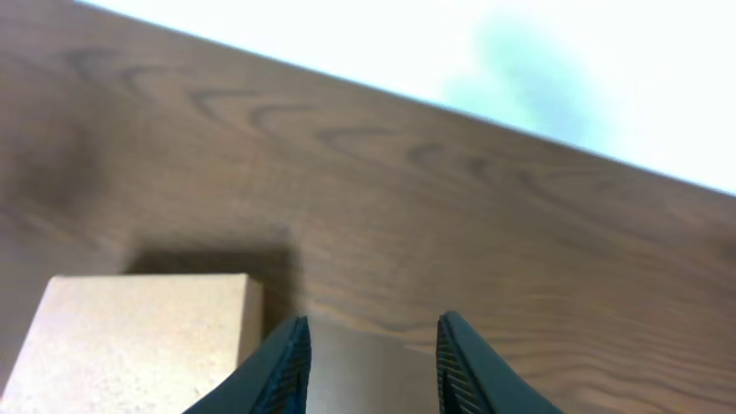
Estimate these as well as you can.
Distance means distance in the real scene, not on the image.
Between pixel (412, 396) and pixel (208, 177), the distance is 0.40 m.
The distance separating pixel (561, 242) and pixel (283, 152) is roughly 0.42 m.
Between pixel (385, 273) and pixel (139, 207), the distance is 0.35 m.
